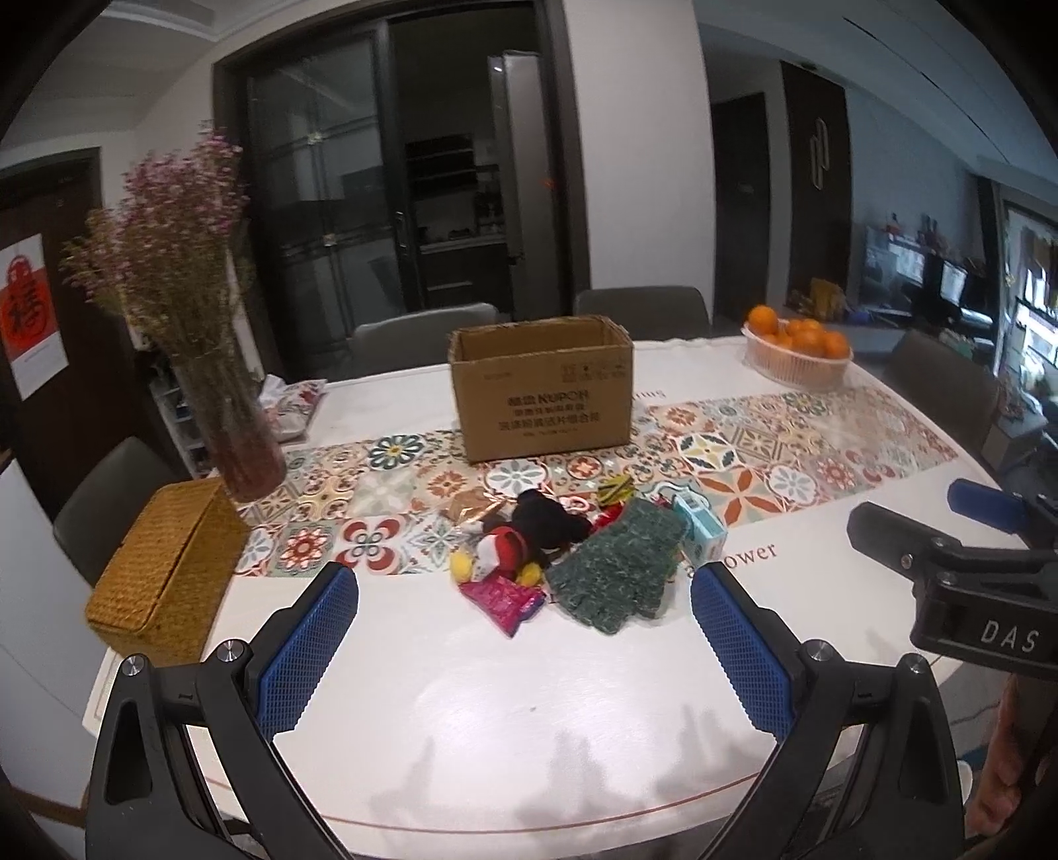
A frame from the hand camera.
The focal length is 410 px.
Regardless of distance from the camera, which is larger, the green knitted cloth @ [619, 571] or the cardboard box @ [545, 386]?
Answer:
The cardboard box
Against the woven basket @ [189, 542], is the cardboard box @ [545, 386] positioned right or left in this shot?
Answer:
Right
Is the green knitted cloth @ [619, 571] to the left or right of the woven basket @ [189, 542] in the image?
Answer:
Right
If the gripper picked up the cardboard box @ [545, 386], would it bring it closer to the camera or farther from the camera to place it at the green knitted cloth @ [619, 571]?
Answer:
Closer
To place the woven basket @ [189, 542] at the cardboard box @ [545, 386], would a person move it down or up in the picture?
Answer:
Up
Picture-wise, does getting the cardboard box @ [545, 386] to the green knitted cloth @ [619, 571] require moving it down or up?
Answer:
Down
